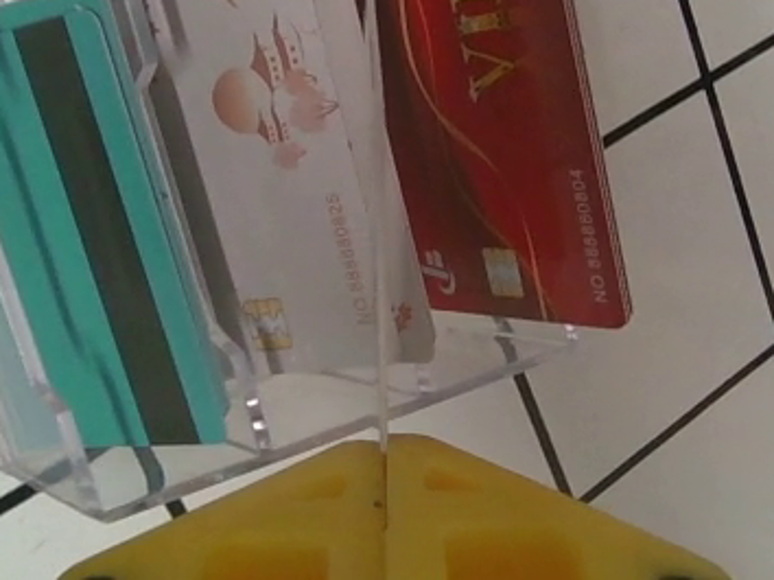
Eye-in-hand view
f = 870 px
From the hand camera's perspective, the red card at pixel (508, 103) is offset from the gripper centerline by 0.010 meters up.
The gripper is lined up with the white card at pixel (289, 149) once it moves 0.016 meters to the left and 0.003 meters up.
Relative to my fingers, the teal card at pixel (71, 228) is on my left.
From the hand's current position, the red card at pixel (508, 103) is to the right.
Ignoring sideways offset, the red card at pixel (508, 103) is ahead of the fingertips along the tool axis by 0.086 meters.
